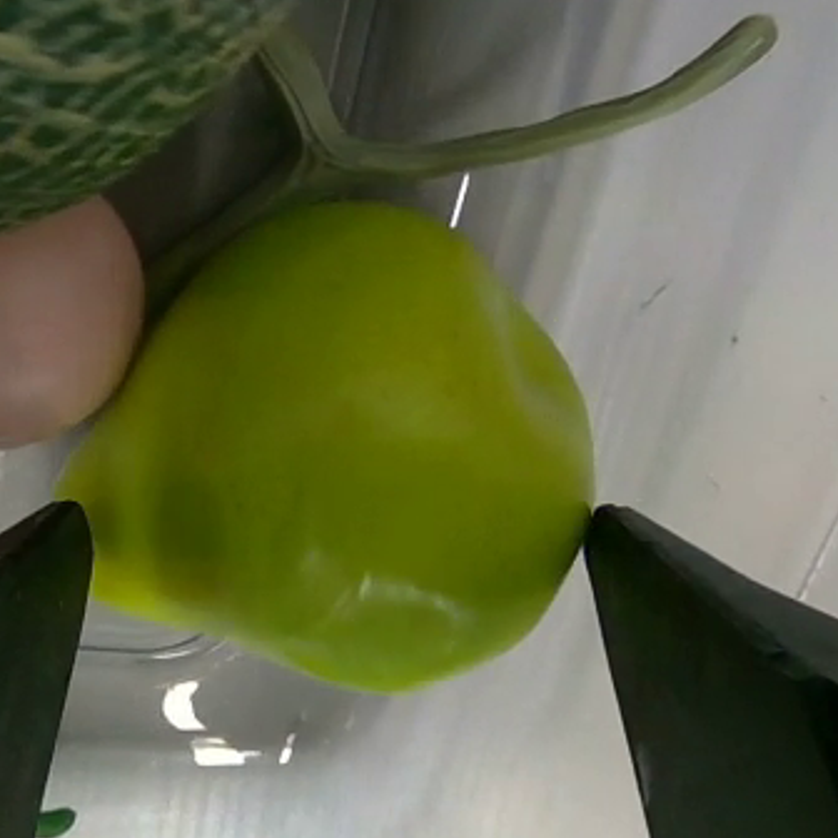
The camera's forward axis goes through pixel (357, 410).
Operator: where is the green pear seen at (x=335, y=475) relative to the camera? answer as x, y, z in centimetres, using x forward, y left, z up.
Robot: 12.9, 0.3, -0.9
